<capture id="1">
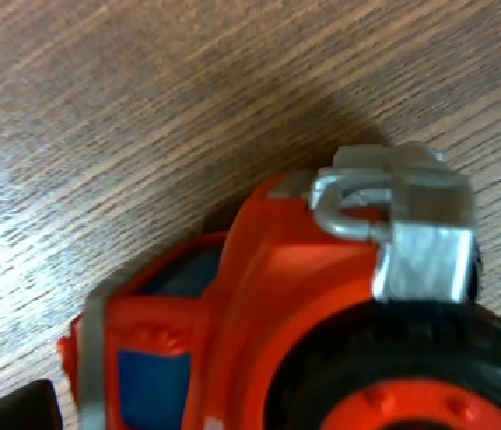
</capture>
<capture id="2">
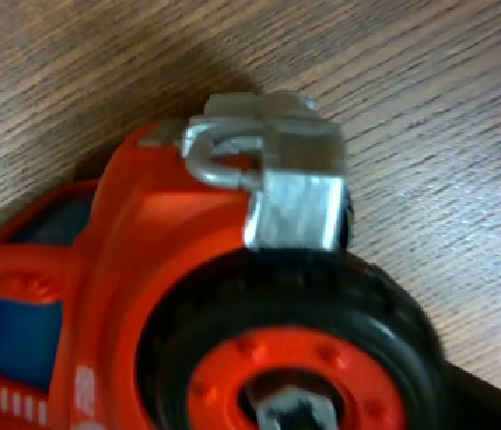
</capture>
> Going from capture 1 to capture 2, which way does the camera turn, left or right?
right
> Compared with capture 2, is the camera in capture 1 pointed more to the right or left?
left
